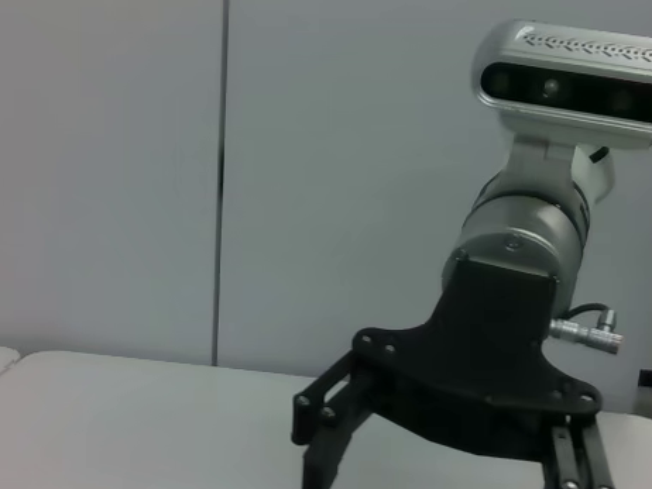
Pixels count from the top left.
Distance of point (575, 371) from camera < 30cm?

no

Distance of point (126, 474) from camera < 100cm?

yes

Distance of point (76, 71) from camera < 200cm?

yes

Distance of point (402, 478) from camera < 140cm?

yes

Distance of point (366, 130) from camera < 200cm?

yes

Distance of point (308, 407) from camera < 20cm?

no

